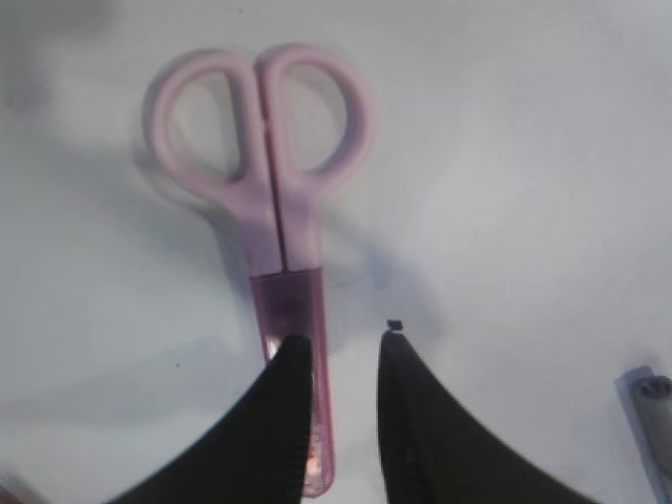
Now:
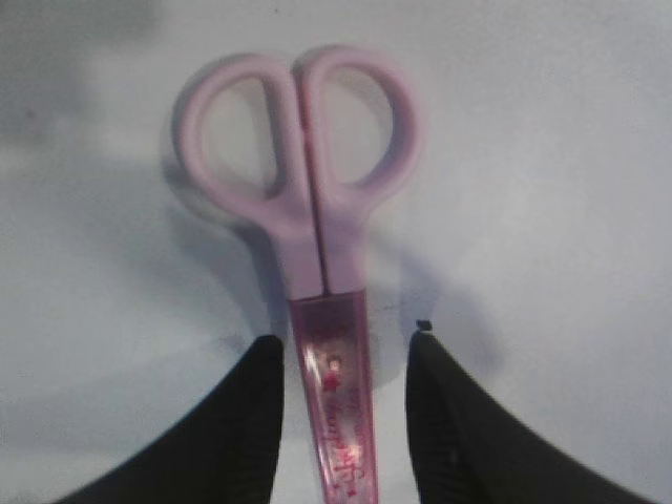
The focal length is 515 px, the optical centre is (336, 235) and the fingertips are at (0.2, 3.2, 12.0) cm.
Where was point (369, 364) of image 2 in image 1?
[325, 335]
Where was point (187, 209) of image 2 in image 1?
[156, 193]
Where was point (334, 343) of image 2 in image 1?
[292, 317]
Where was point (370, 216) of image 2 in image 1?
[325, 200]
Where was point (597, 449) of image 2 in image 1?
[531, 418]
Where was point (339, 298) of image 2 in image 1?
[296, 275]
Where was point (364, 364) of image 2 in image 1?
[321, 335]
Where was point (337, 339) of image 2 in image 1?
[295, 313]
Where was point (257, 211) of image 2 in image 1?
[222, 194]
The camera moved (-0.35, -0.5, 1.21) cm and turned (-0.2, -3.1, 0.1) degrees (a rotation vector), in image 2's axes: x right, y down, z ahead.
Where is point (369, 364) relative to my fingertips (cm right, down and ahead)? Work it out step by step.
In image 1: (325, 335)
Lens distortion: small
Without the rotation = (325, 335) rotated by (0.2, 3.1, -0.1) degrees = (353, 333)
Disparity in y = 333 - 364 = -31 px
Pixels from centre = 333 - 235 = 98 px
Depth = (focal length × move down - pixels from centre × move ahead) / disparity = (515 × (-0.5) - 98 × 1.21) / (-31) = (-257.5 - 118.58) / (-31) = -376.08 / (-31) = 12.1 cm
Right of the camera = (x - centre x) × depth / focal length = (369 - 336) × 12.1 / 515 = 0.8 cm
Down from the camera = (y - centre y) × depth / focal length = (364 - 235) × 12.1 / 515 = 3.0 cm
From the fingertips = (right, down, depth) - fingertips = (0.8, 3.0, 12.1) - (0.2, 3.2, 12.0) = (0.6, -0.2, 0.1) cm
Would the fingertips close on that exact spot? yes
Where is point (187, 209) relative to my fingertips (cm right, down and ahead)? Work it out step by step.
In image 1: (156, 193)
Lens distortion: small
Without the rotation = (156, 193) rotated by (0.2, 3.1, -0.1) degrees = (187, 192)
Disparity in y = 192 - 209 = -17 px
Pixels from centre = 192 - 235 = -43 px
Depth = (focal length × move down - pixels from centre × move ahead) / disparity = (515 × (-0.5) - (-43) × 1.21) / (-17) = (-257.5 - (-52.03)) / (-17) = -205.47 / (-17) = 12.1 cm
Right of the camera = (x - centre x) × depth / focal length = (187 - 336) × 12.1 / 515 = -3.5 cm
Down from the camera = (y - centre y) × depth / focal length = (209 - 235) × 12.1 / 515 = -0.6 cm
From the fingertips = (right, down, depth) - fingertips = (-3.5, -0.6, 12.1) - (0.2, 3.2, 12.0) = (-3.7, -3.8, 0.1) cm
Would the fingertips close on that exact spot? no
